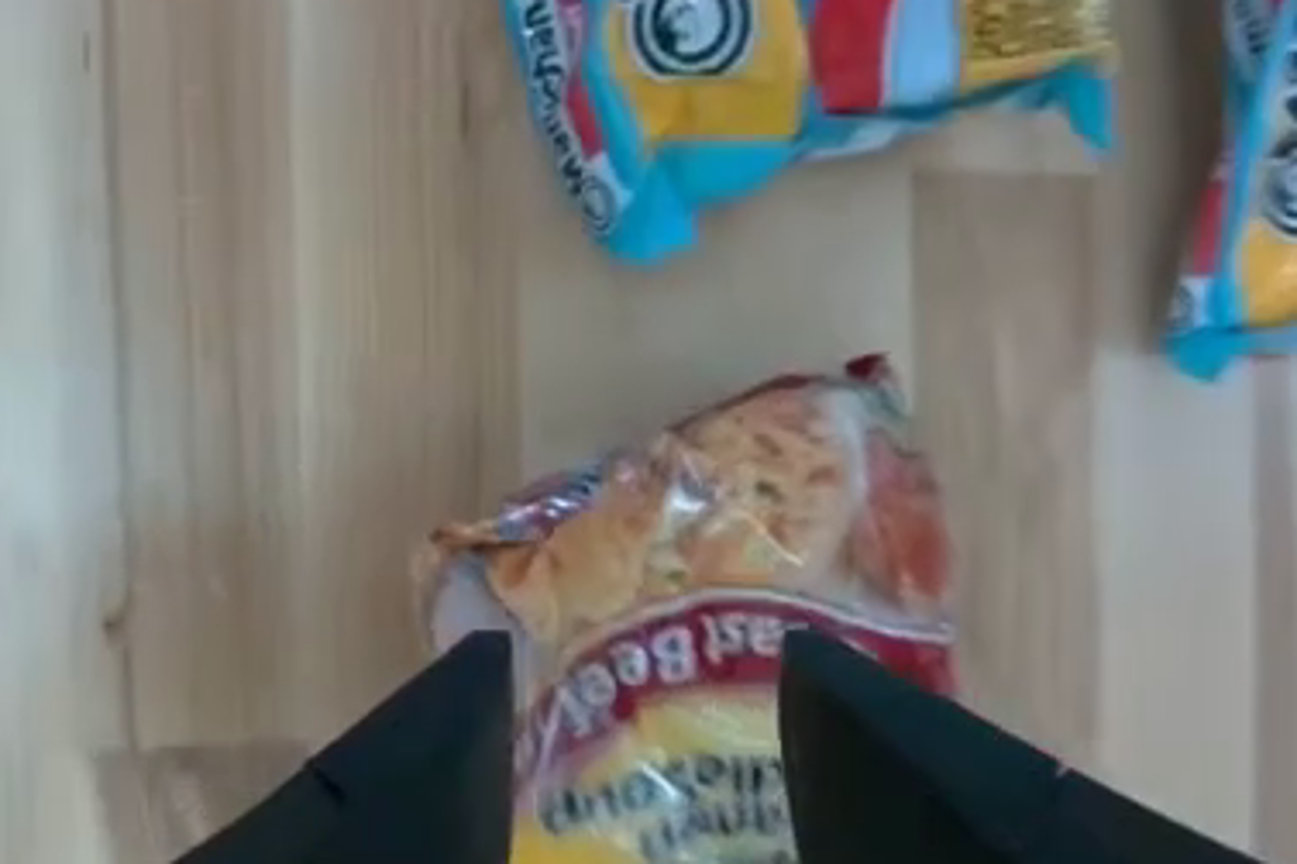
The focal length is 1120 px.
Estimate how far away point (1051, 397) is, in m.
0.253
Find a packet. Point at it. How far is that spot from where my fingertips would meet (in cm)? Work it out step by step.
Where the fingertips would meet: at (646, 684), depth ≈ 11.0 cm
Packet: at (775, 8), depth ≈ 19.4 cm
Forward = object depth − fingertip depth = 19.4 − 11.0 = 8.4 cm
Right of the fingertips ≈ 3.1 cm
Down from the fingertips ≈ -10.3 cm
Straight-line distance = √(forward² + right² + down²) = √(8.4² + 3.1² + (-10.3)²) = 13.6 cm
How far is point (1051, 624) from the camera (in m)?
0.254
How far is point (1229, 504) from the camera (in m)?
0.264
